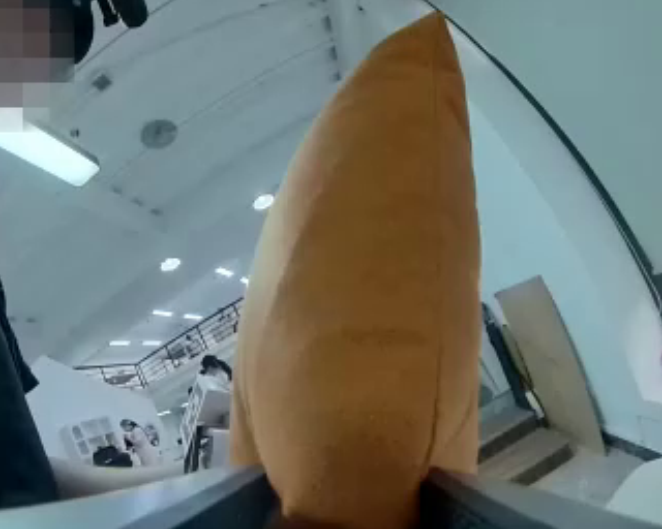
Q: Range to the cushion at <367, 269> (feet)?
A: The cushion at <367, 269> has a depth from the camera of 0.3 feet.
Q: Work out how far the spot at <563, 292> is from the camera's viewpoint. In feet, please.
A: The spot at <563, 292> lies at roughly 4.0 feet from the camera.
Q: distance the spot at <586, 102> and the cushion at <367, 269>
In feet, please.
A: The distance separating the spot at <586, 102> and the cushion at <367, 269> is roughly 4.5 feet.
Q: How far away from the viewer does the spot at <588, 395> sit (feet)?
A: From the look of it, the spot at <588, 395> is 4.0 feet from the camera.
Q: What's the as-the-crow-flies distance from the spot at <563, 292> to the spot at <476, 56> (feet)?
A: The Euclidean distance from the spot at <563, 292> to the spot at <476, 56> measures 3.8 feet.
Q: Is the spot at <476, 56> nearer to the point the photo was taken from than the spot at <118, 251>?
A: Yes
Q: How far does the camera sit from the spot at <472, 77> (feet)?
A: Along the camera's viewing axis, the spot at <472, 77> is 4.1 feet out.
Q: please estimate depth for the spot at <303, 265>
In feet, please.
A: The z-distance from the camera to the spot at <303, 265> is 0.3 feet.
